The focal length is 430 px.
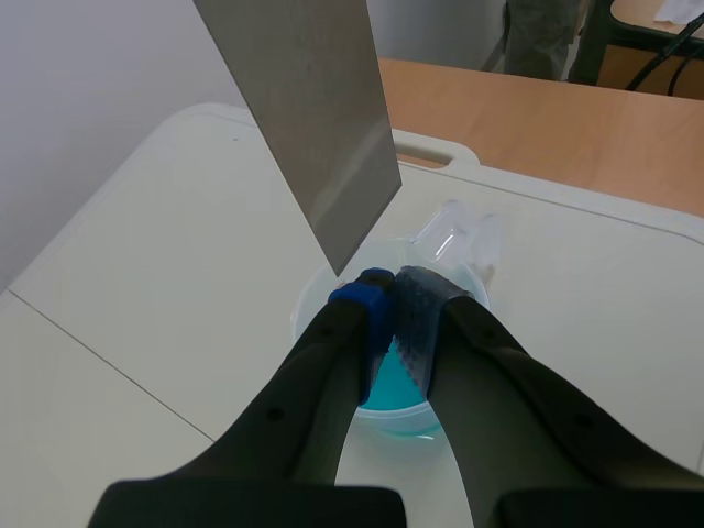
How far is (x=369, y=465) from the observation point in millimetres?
255

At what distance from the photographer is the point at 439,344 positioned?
105 millimetres

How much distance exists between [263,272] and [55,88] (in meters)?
0.39

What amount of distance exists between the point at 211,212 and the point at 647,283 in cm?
34.7

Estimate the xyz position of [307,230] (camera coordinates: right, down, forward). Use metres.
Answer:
(-0.040, -0.035, 0.361)

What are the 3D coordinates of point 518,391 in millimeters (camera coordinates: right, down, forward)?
(28, 20, 74)

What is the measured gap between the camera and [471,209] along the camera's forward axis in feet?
1.08

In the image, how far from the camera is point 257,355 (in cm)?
31.3

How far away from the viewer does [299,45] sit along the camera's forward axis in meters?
0.10

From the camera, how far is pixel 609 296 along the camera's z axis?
269 millimetres

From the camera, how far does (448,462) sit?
24.5cm

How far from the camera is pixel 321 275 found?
23.6cm

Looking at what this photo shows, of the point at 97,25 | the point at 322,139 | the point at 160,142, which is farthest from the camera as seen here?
the point at 97,25

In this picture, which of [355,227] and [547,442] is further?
[355,227]

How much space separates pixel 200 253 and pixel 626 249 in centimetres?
32.7

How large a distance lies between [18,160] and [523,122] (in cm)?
67.4

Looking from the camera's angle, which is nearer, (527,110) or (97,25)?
(97,25)
